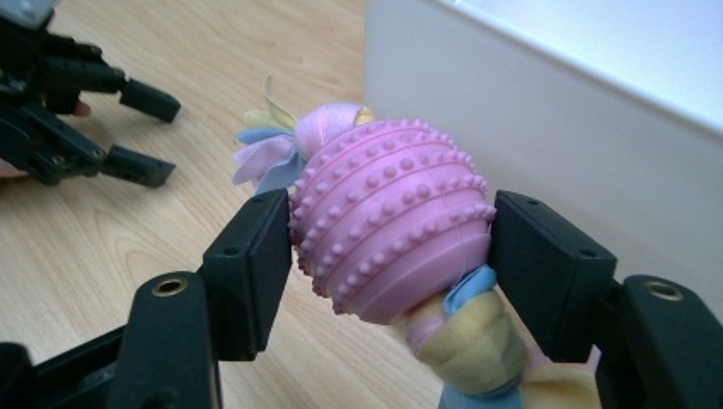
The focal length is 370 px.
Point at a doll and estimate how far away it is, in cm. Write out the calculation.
Pixel: (393, 215)
Edges: (336, 313), (486, 202)
Size in the image = sqrt((486 - 336)**2 + (313 - 202)**2) = 187 px
Physical size ~ 4.6 cm
Distance = focal length * physical size / size in the image = 370 * 4.6 / 187 = 9.1 cm
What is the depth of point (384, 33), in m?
0.181
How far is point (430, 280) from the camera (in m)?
0.083
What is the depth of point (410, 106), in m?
0.197
